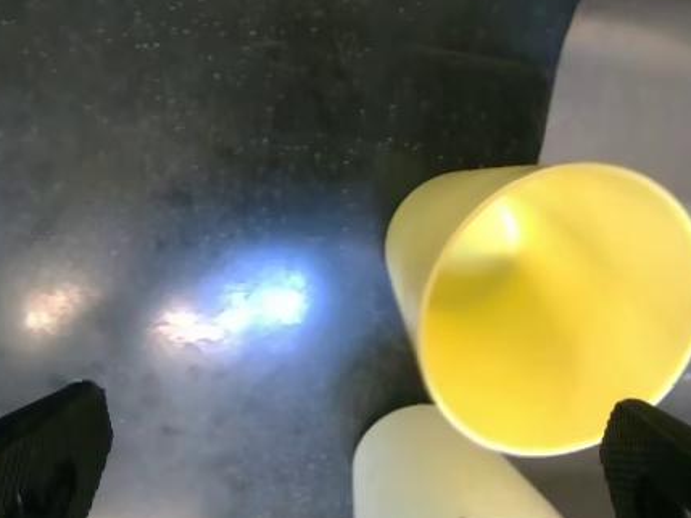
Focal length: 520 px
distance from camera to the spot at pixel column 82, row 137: 0.177 m
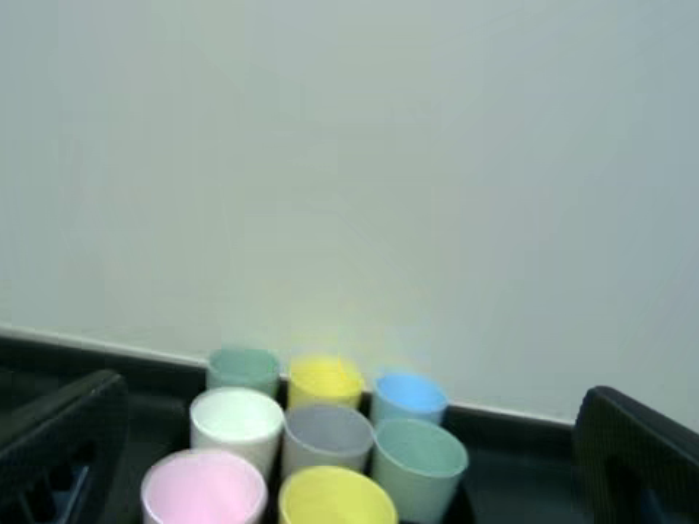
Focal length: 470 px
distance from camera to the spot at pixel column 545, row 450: 0.551 m
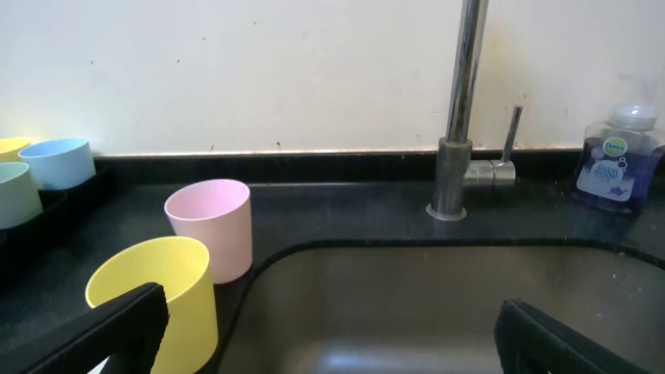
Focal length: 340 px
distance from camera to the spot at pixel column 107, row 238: 0.400 m
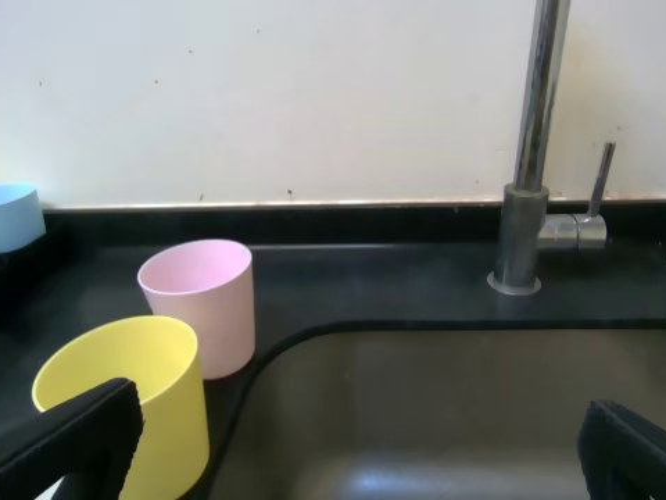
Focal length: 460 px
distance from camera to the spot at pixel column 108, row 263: 0.501 m
